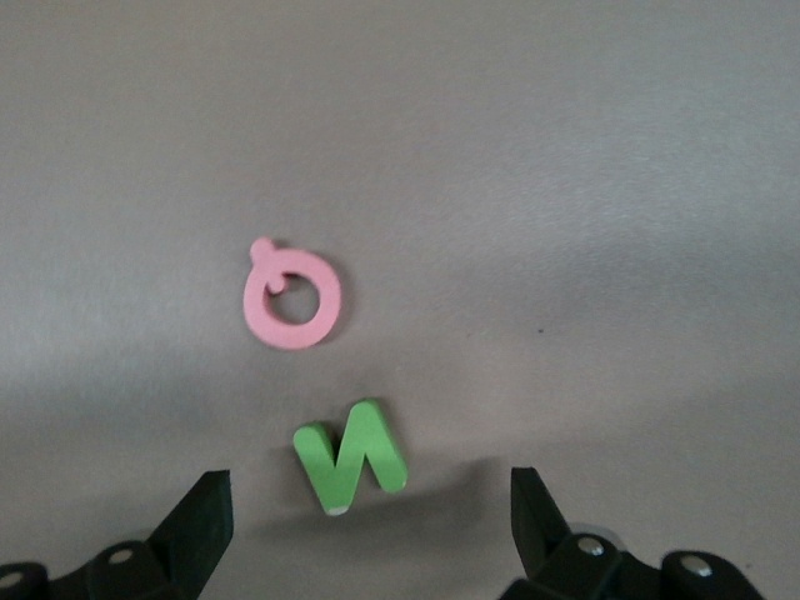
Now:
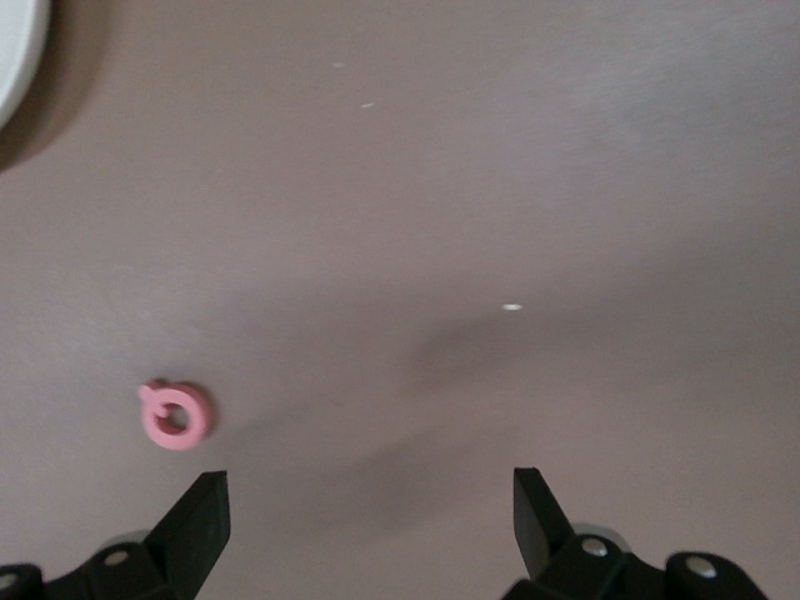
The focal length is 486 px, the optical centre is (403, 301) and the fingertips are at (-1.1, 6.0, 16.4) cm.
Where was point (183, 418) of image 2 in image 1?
[300, 304]
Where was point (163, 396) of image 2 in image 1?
[286, 262]
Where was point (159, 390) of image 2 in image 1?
[283, 251]
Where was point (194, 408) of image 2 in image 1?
[327, 288]
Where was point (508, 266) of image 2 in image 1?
out of view
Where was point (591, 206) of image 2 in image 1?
out of view
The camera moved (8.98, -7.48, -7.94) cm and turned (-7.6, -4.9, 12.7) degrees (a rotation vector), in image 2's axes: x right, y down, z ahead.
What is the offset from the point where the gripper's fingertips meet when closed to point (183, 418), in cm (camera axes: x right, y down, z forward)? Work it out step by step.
In image 1: (300, 304)
Lens distortion: small
With the camera's turn undone = (300, 304) rotated by (7.6, 4.9, -12.7) degrees = (338, 258)
Shift in y = 258 - 418 = -160 px
Pixels from centre = 258 - 301 = -43 px
Depth = (focal length * move down - pixels from centre * move ahead) / shift = (486 * (-7.48) - (-43) * (-7.94)) / (-160) = (-3635.28 - 341.42) / (-160) = -3976.7 / (-160) = 24.9 cm
Right of the camera = (x - centre x) * depth / focal length = (183 - 403) * 24.9 / 486 = -11.3 cm
Down from the camera = (y - centre y) * depth / focal length = (418 - 301) * 24.9 / 486 = 6.0 cm
Offset = (right, down, depth) - fingertips = (-11.3, 6.0, 24.9) - (-1.1, 6.0, 16.4) = (-10.2, 0.0, 8.5) cm
Between the fingers? no
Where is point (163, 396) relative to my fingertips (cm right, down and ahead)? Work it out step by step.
In image 1: (286, 262)
Lens distortion: small
With the camera's turn undone = (286, 262) rotated by (7.6, 4.9, -12.7) degrees = (315, 220)
Shift in y = 220 - 396 = -176 px
Pixels from centre = 220 - 301 = -81 px
Depth = (focal length * move down - pixels from centre * move ahead) / shift = (486 * (-7.48) - (-81) * (-7.94)) / (-176) = (-3635.28 - 643.14) / (-176) = -4278.42 / (-176) = 24.3 cm
Right of the camera = (x - centre x) * depth / focal length = (163 - 403) * 24.3 / 486 = -12.0 cm
Down from the camera = (y - centre y) * depth / focal length = (396 - 301) * 24.3 / 486 = 4.8 cm
Offset = (right, down, depth) - fingertips = (-12.0, 4.8, 24.3) - (-1.1, 6.0, 16.4) = (-10.9, -1.2, 7.9) cm
Between the fingers? no
